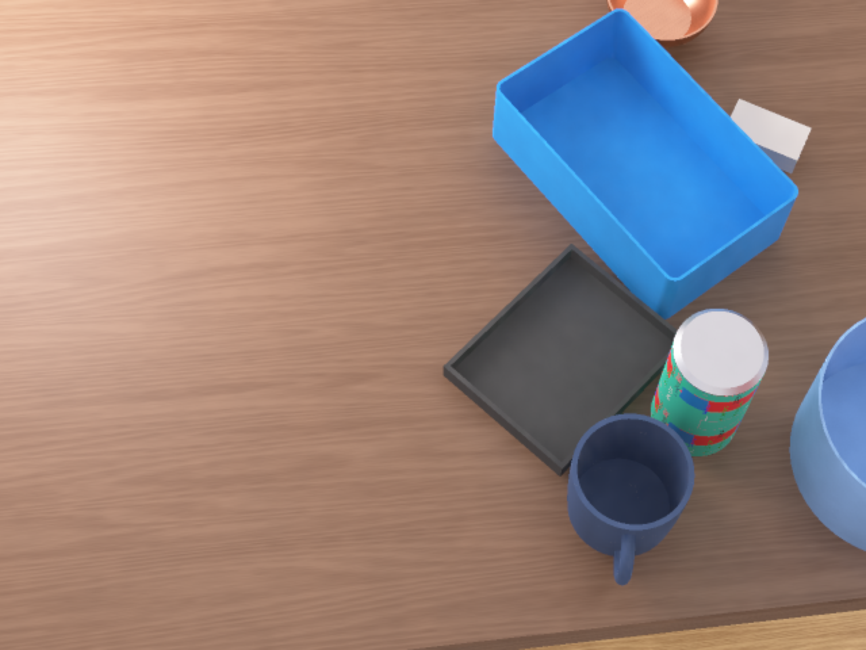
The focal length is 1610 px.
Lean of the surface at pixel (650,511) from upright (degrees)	90
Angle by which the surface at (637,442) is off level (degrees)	87
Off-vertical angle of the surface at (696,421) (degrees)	0
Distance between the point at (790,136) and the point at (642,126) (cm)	12
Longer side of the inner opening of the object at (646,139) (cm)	21
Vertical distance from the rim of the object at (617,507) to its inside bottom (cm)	7
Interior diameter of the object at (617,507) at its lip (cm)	8
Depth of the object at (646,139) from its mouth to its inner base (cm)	6
